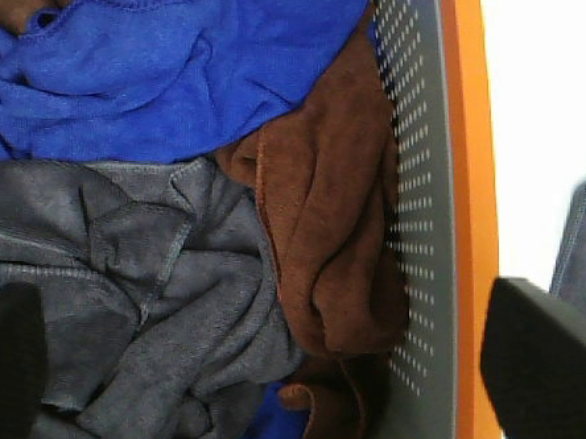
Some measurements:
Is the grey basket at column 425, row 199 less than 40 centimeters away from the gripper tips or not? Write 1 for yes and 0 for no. 1
